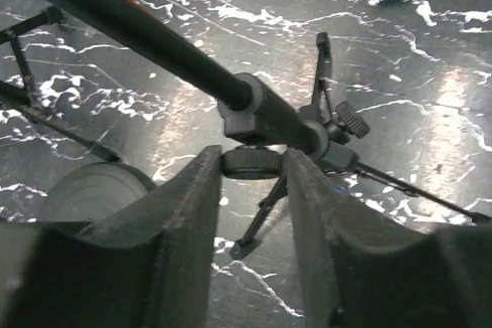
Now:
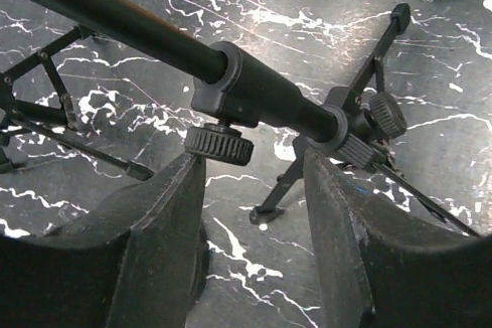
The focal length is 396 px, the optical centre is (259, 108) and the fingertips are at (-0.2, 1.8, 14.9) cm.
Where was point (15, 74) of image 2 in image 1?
out of view
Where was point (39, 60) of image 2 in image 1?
[7, 38]
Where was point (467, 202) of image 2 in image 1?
[405, 174]
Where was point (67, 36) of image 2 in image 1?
[31, 21]
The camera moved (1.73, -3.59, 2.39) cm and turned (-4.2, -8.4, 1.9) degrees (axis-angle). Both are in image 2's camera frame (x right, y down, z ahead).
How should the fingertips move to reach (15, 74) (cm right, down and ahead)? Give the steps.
Same point in image 1: out of view, so can't triangulate
Depth ≈ 29.2 cm
Right of the camera ≈ -18.2 cm
Down from the camera ≈ -2.5 cm
From the fingertips = (right, down, depth) - fingertips = (-18.2, -2.5, 29.2) - (-0.2, 1.8, 14.9) = (-18.0, -4.3, 14.3) cm
Between the fingers? no
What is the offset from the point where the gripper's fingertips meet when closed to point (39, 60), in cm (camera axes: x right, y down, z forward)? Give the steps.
Same point in image 1: (7, 38)
Lens distortion: small
Corrected for the turn = (7, 38) rotated by (4.2, 8.4, -1.9) degrees = (77, 21)
Disparity in y = 21 - 60 = -39 px
Pixels from centre = 21 - 108 = -87 px
Depth = (focal length * move down - pixels from centre * move ahead) / disparity = (396 * (-3.59) - (-87) * 2.39) / (-39) = (-1421.64 - (-207.93)) / (-39) = -1213.71 / (-39) = 31.1 cm
Right of the camera ≈ -17.5 cm
Down from the camera ≈ -3.8 cm
From the fingertips = (right, down, depth) - fingertips = (-17.5, -3.8, 31.1) - (-0.2, 1.8, 14.9) = (-17.3, -5.6, 16.2) cm
Between the fingers? no
